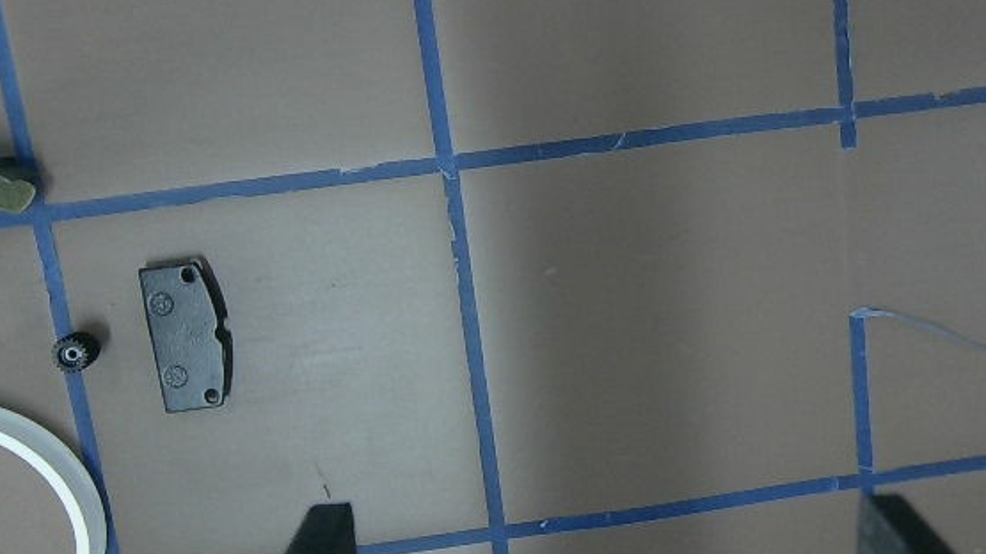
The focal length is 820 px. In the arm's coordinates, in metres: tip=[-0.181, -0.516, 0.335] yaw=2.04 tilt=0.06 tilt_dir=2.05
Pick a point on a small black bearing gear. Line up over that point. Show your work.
Small black bearing gear: at (75, 350)
Where the gripper would land: (526, 254)
Offset right in the picture: about -0.263 m
Offset up in the picture: about -0.046 m
Picture right, in the arm's axes = (cos(yaw), sin(yaw)) = (cos(2.04), sin(2.04)) = (-0.452, 0.892)
Picture up, in the arm's axes = (-sin(yaw), cos(yaw)) = (-0.892, -0.452)
Move = offset right * picture right + offset up * picture up = -0.263 * (-0.452, 0.892) + (-0.046) * (-0.892, -0.452) = (0.160, -0.214) m
New position = tip + move = (-0.181, -0.516) + (0.160, -0.214) = (-0.021, -0.730) m
Distance to move = sqrt(0.160^2 + (-0.214)^2) = 0.267 m
Already lined up (within 0.02 m)? 0.267 >= 0.02, so no
